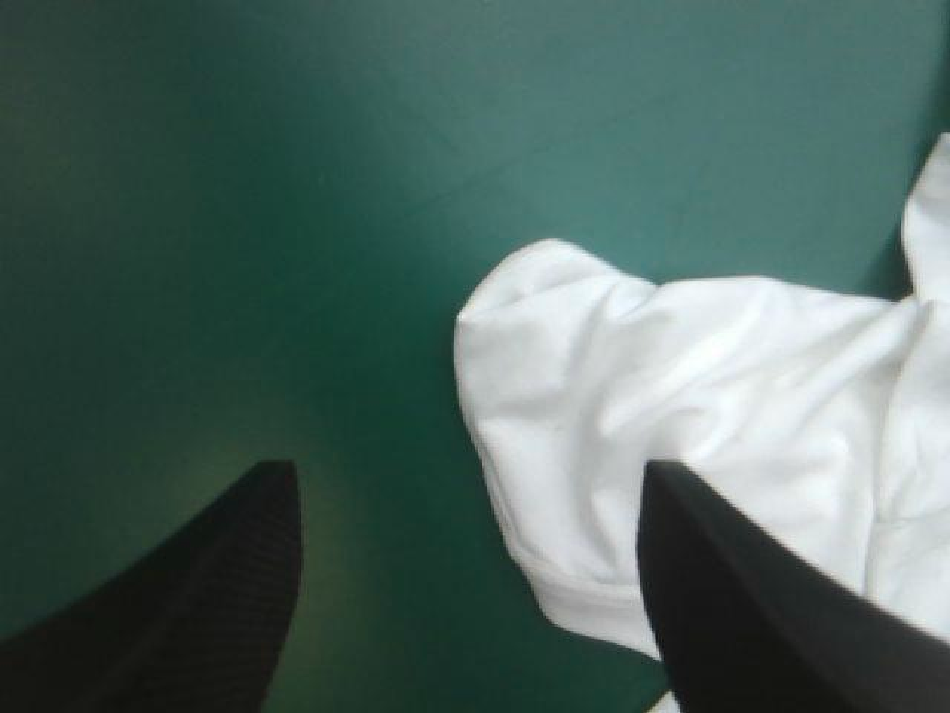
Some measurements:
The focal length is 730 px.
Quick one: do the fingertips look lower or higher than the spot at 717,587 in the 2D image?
higher

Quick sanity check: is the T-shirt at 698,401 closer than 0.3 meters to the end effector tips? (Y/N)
Y

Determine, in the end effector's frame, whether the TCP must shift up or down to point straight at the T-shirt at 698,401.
down

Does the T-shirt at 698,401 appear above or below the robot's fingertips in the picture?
above

